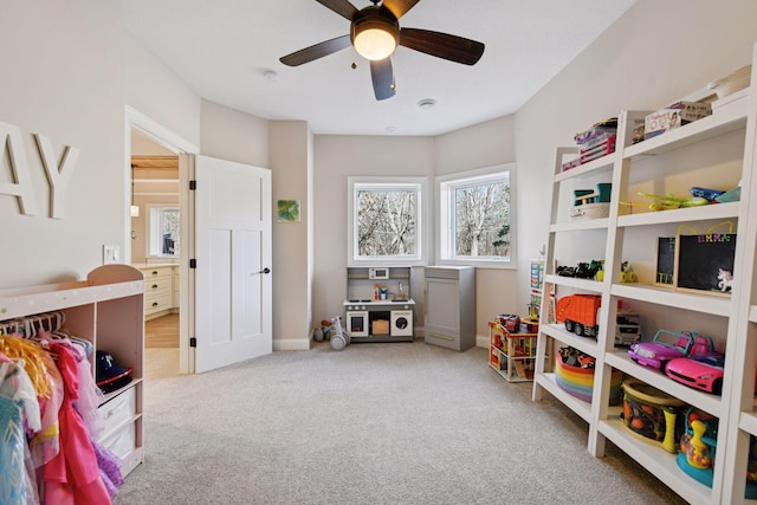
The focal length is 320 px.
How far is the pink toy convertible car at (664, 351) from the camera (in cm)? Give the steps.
Edges: (635, 362), (692, 333)
Actual span ≈ 31.3 cm
Apparent span = √((692 - 635)² + (362 - 333)²) = 64 px
Distance from the camera = focal length × actual span / apparent span = 320 × 31.3 / 64 = 156.5 cm
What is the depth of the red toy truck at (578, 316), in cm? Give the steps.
Edges: (555, 306), (600, 306)
Actual span ≈ 29.9 cm
Apparent span = 600 - 555 = 45 px
Distance from the camera = focal length × actual span / apparent span = 320 × 29.9 / 45 = 212.6 cm
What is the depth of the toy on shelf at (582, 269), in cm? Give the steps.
Edges: (555, 269), (602, 269)
Actual span ≈ 31.9 cm
Apparent span = 602 - 555 = 47 px
Distance from the camera = focal length × actual span / apparent span = 320 × 31.9 / 47 = 217.2 cm
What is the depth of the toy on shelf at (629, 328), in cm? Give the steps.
Edges: (628, 311), (628, 347)
Actual span ≈ 21.2 cm
Apparent span = 347 - 311 = 36 px
Distance from the camera = focal length × actual span / apparent span = 320 × 21.2 / 36 = 188.4 cm
